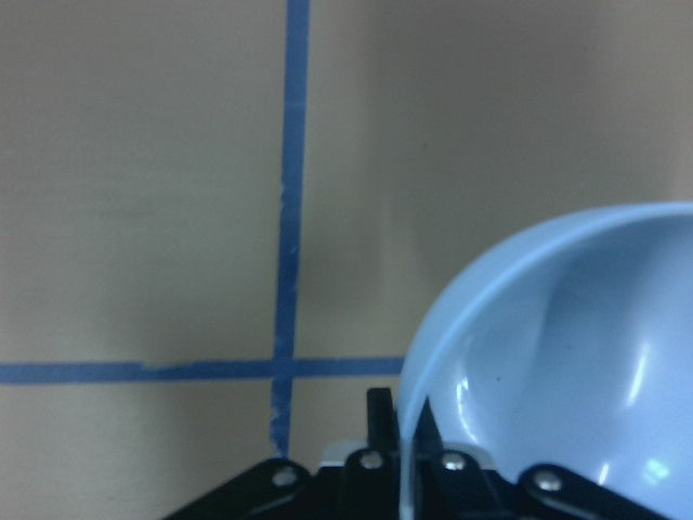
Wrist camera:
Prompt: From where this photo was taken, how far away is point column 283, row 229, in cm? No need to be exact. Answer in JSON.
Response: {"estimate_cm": 23}

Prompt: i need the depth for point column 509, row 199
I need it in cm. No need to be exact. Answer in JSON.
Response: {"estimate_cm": 25}

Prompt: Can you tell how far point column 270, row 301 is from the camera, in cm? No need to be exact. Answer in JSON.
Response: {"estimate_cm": 24}

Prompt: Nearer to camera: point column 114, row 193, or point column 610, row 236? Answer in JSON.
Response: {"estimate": "point column 610, row 236"}

